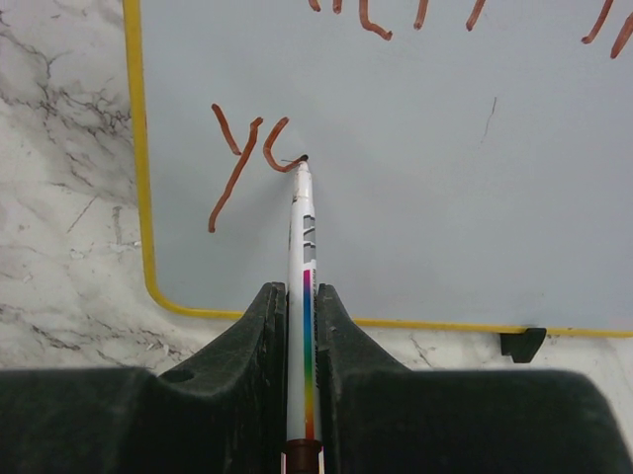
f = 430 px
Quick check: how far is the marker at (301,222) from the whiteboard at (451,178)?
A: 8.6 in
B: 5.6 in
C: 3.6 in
C
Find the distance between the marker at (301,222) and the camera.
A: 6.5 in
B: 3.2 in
A
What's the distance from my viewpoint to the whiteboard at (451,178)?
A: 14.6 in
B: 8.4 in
B
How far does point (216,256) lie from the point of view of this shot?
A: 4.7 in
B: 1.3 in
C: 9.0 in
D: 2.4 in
C
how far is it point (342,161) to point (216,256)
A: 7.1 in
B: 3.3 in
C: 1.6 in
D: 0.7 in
B
